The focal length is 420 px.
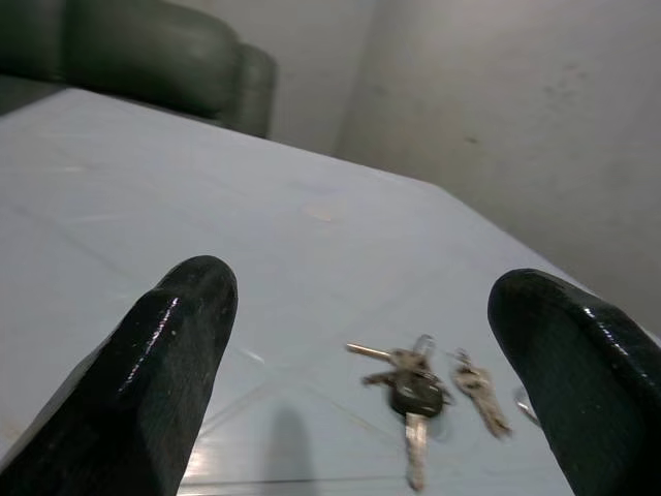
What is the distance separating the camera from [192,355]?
0.073 meters

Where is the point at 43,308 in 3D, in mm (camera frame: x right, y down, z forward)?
(-162, 37, 228)

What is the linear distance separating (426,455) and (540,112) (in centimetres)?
87.3

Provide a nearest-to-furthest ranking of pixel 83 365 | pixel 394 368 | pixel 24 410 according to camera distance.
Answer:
pixel 83 365 < pixel 24 410 < pixel 394 368

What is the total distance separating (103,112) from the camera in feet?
2.221

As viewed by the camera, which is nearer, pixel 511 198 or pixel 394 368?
pixel 394 368

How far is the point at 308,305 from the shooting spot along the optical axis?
1.048 ft

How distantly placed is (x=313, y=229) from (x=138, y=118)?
17.17 inches

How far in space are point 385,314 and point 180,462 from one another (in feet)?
0.916

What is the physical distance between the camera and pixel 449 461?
0.219 m

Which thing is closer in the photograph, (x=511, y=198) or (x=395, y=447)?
(x=395, y=447)

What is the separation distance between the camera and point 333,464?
196 millimetres

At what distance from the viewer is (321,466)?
0.193 meters

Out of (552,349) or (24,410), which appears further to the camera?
(24,410)

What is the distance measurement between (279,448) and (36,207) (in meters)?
0.277

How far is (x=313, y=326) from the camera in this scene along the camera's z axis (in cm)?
29.7

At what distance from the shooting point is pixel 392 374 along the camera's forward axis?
0.879 ft

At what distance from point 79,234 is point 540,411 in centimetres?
32.9

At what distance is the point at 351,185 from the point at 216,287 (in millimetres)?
678

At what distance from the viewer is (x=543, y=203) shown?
2.844 feet

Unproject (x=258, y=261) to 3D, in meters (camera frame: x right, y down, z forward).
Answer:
(-0.067, 0.016, 0.361)

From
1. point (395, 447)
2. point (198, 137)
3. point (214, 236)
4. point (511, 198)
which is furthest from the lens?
point (511, 198)

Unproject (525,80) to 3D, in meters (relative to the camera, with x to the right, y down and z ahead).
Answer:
(0.425, -0.366, 0.933)
